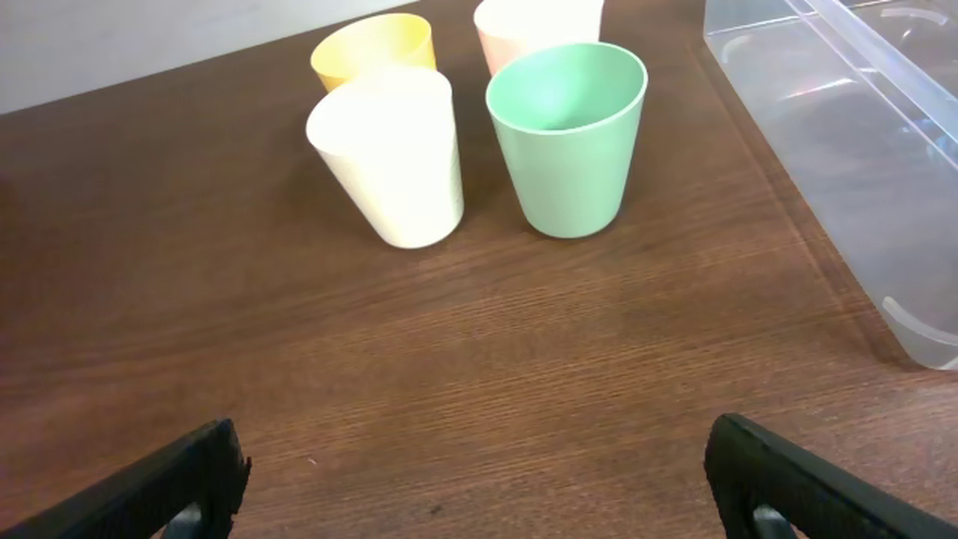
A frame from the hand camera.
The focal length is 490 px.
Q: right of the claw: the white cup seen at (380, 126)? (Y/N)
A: N
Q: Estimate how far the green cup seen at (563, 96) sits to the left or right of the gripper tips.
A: Approximately 4.7 centimetres to the right.
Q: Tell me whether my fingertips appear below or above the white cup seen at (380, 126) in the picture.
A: In the picture, the fingertips are below the white cup seen at (380, 126).
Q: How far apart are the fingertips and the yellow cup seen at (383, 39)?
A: I'd put it at 30.6 centimetres.
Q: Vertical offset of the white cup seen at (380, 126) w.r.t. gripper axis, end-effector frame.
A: Shift 2.4 centimetres up to line up.
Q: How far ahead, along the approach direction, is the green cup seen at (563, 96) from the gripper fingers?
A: Looks like 21.7 centimetres.
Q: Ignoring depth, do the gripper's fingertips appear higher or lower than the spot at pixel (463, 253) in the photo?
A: In the photo, the gripper's fingertips appear lower than the spot at pixel (463, 253).
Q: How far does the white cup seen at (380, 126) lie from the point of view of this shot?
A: Close to 28.1 centimetres.
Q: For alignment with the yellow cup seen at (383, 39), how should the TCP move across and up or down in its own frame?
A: The gripper should go 6.6 centimetres to the left and 6.9 centimetres up.
